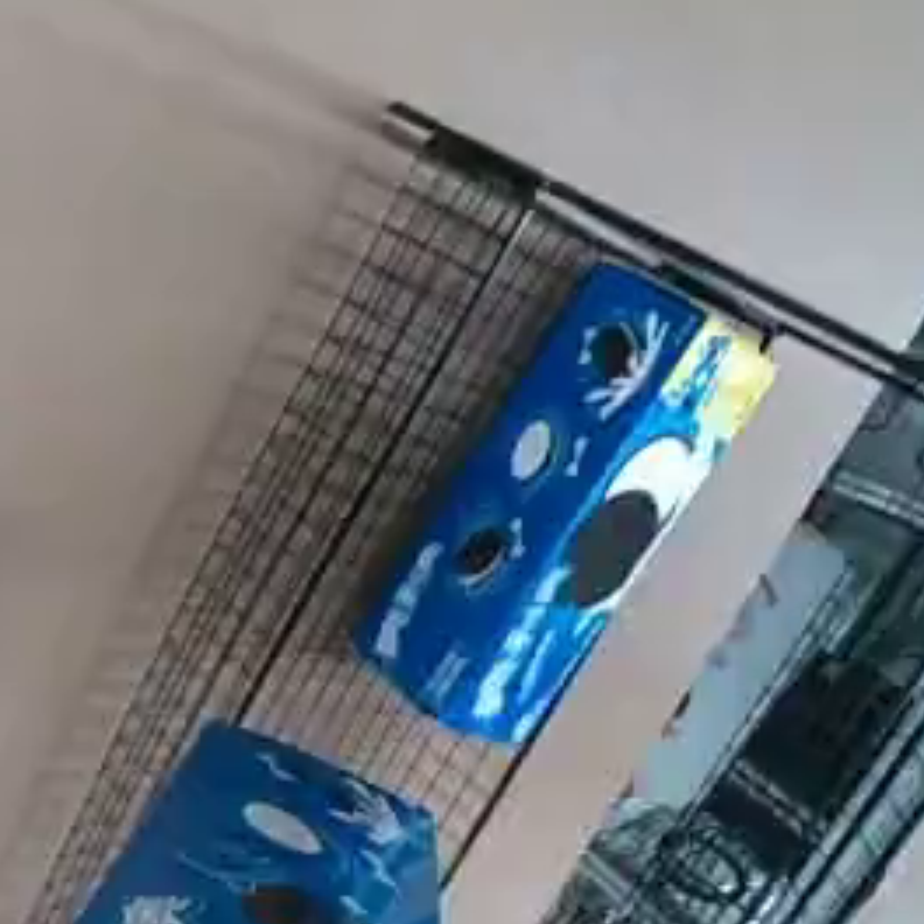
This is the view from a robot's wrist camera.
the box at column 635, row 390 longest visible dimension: 17.2 centimetres.
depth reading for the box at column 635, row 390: 46.9 centimetres.
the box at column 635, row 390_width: 7.7 centimetres.
